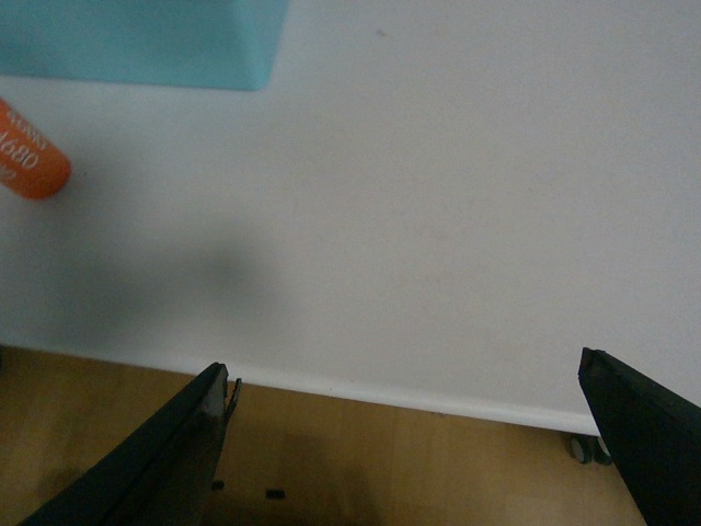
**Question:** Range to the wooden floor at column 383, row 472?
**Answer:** approx. 96.3 cm

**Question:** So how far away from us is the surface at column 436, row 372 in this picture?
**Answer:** approx. 28.1 cm

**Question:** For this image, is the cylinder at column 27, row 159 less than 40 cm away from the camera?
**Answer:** yep

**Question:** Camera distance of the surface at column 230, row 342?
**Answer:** approx. 29.3 cm

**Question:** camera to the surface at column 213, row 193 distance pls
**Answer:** approx. 33.7 cm

